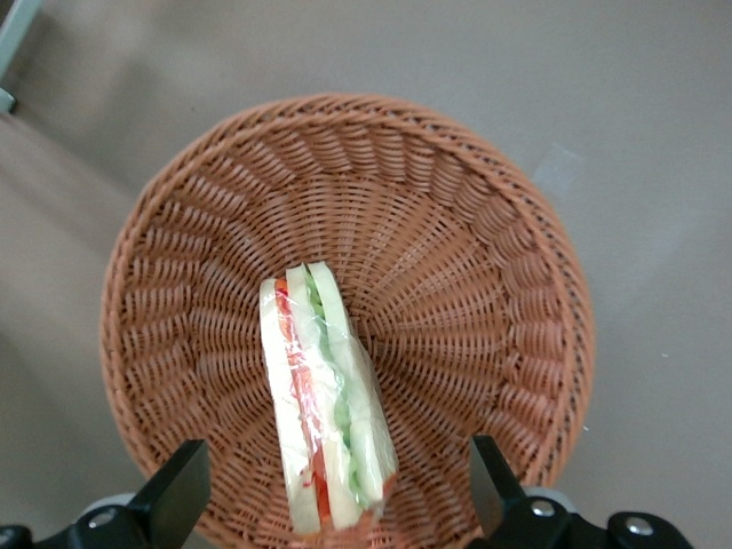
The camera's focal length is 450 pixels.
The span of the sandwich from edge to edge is fifty-six millimetres.
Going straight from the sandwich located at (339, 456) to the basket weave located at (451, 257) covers one hundred forty-five millimetres.
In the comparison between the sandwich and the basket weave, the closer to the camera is the sandwich.
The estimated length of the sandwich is one hundred forty-five millimetres.
